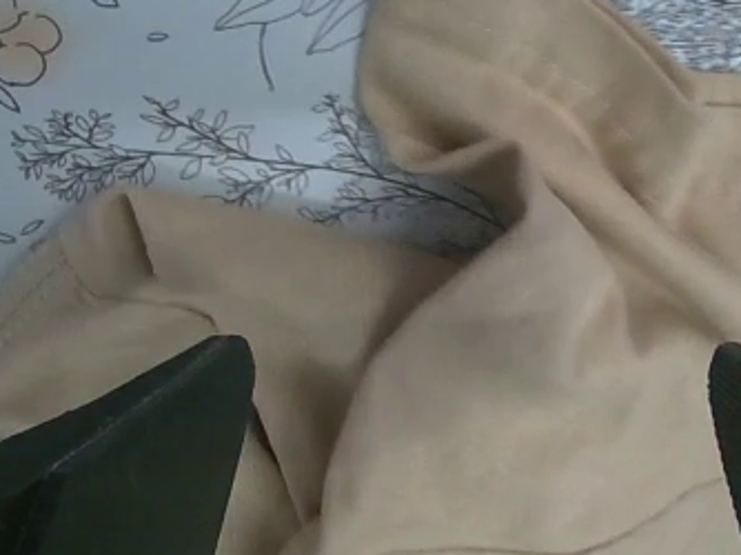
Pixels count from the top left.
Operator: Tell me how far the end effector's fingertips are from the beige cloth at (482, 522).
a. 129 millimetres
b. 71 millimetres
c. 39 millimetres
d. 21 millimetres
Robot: b.
